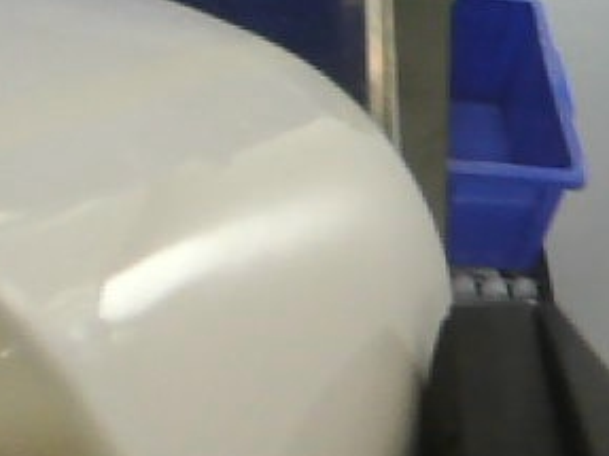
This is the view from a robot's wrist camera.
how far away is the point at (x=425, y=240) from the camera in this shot It's roughly 0.12 m from the lens.
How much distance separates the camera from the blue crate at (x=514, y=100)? The camera is 1.24 m from the blue crate at (x=514, y=100).
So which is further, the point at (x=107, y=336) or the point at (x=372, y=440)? The point at (x=372, y=440) is farther.
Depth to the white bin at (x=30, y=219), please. Roughly 0.08 m from the viewpoint.
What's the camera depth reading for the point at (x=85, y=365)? Its depth is about 0.07 m.
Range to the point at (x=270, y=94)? 0.11 m.
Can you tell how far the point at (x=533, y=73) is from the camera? It's about 1.18 m away.
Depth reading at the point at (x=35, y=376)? About 0.17 m from the camera.
